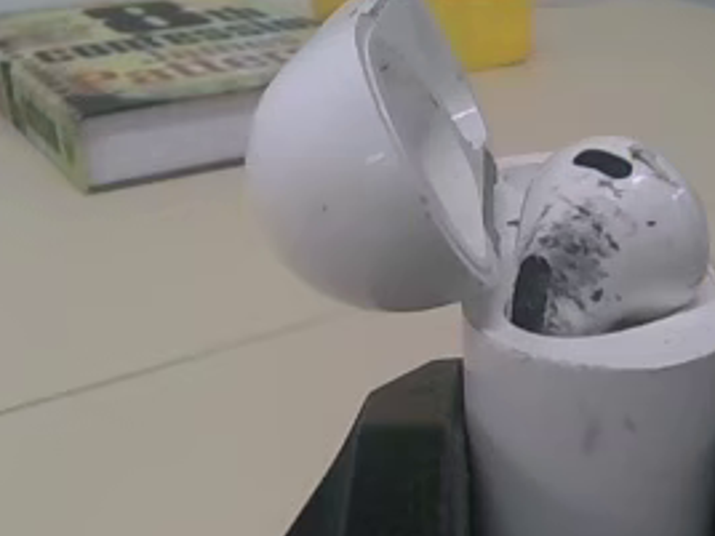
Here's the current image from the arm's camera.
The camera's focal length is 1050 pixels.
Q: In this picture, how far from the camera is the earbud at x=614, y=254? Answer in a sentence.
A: From the viewpoint of this photo, the earbud at x=614, y=254 is 0.072 m away.
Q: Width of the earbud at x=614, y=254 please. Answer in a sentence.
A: For the earbud at x=614, y=254, the width is 0.014 m.
